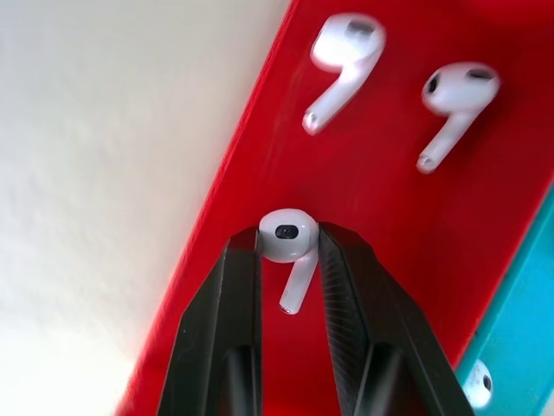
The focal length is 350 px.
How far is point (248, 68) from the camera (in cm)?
10.5
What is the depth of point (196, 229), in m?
0.107
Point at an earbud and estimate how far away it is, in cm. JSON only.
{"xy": [291, 248], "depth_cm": 9.7}
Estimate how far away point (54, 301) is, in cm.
10.7
